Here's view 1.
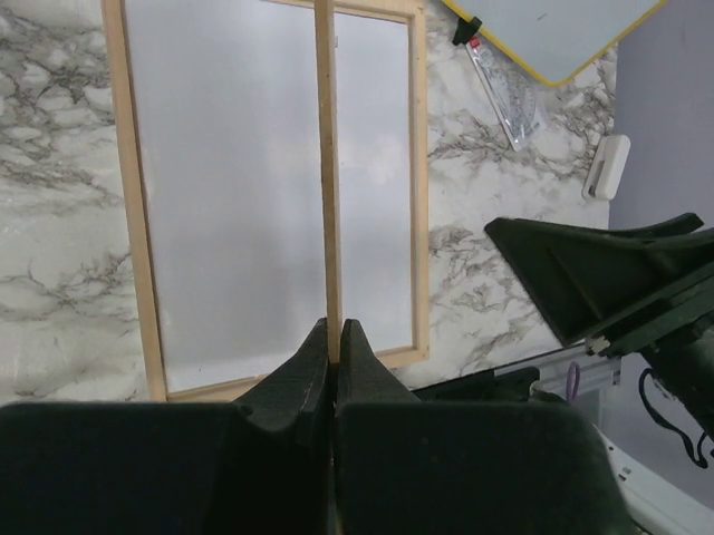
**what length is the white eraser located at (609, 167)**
0.103 m

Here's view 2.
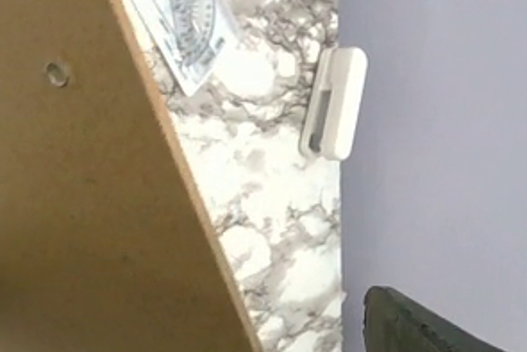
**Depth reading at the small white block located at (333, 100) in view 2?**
0.639 m

